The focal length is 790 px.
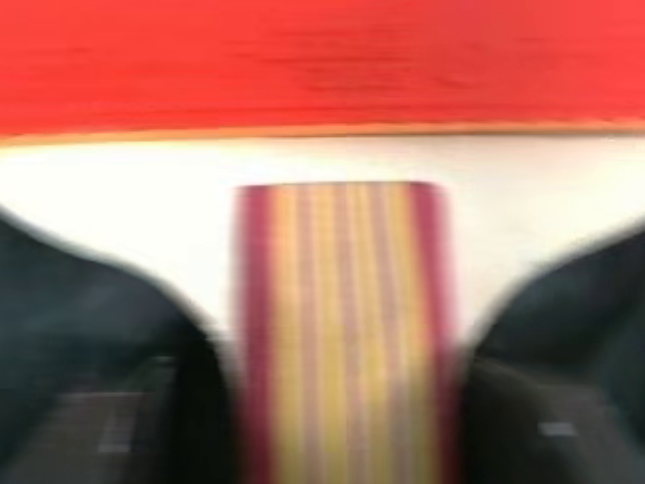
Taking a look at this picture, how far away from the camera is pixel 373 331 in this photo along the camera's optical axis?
3.62 inches

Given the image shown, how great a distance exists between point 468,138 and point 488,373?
0.105 feet

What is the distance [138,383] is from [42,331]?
3.2 cm

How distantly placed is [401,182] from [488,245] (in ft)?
0.044

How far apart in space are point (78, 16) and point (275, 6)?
0.026m

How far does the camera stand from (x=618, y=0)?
113 millimetres

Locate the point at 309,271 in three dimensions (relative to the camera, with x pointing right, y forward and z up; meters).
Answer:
(-0.002, 0.094, -0.004)

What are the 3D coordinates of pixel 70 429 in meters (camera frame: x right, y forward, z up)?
(-0.025, 0.073, -0.018)

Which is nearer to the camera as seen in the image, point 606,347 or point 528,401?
point 528,401

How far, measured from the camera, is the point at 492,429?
8.5 centimetres

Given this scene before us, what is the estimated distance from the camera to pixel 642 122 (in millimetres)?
110

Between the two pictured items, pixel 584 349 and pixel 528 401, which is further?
pixel 584 349

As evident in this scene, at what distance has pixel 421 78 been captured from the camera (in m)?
0.106

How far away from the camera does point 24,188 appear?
0.096 metres

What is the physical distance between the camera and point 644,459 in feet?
0.253

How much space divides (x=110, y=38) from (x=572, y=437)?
0.241 ft

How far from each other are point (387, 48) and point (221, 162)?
0.086 ft

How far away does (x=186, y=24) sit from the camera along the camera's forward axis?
0.105 m

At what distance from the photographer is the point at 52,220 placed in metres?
0.095

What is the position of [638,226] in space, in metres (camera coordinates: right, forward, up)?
(0.041, 0.109, 0.002)
